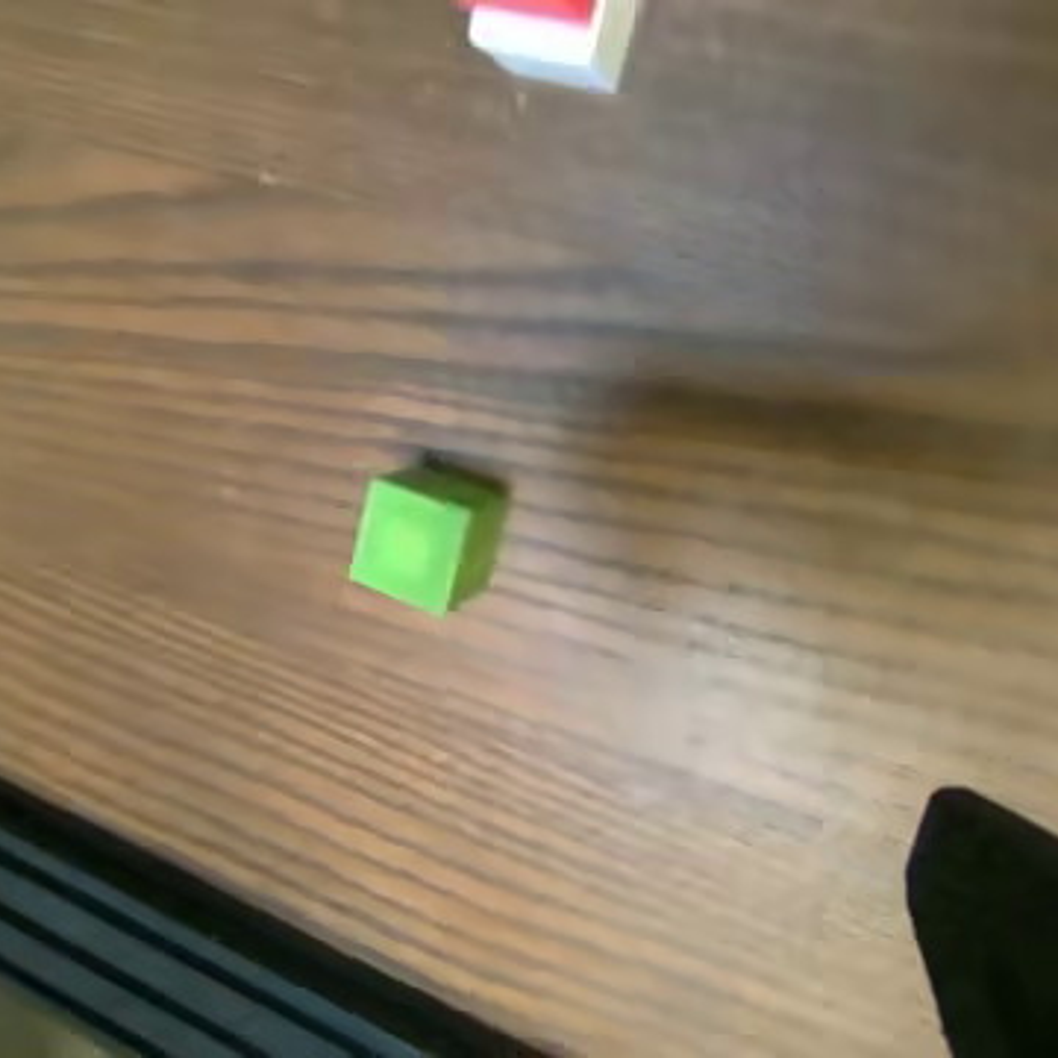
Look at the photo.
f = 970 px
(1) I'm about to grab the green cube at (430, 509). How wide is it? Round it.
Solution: 0.03 m
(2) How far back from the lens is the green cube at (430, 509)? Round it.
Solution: 0.22 m
